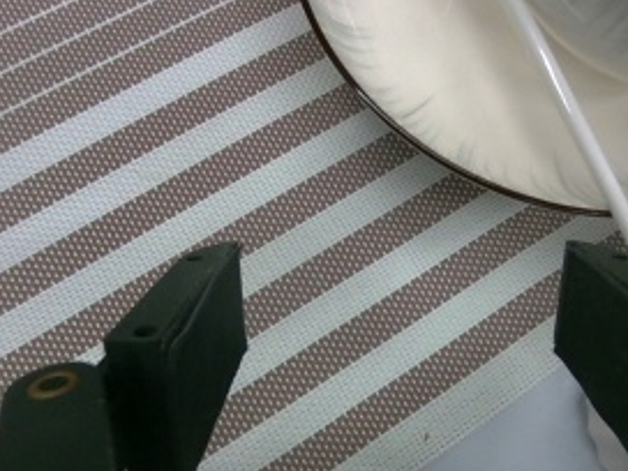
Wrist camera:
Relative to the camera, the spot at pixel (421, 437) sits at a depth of 148 millimeters.
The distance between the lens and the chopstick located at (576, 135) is 128 millimeters.
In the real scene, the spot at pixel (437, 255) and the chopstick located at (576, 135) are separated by 54 millimeters, point to point.
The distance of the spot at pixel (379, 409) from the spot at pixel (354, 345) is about 21 millimeters.
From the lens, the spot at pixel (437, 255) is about 158 millimeters away.
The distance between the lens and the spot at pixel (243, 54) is 172 millimeters.
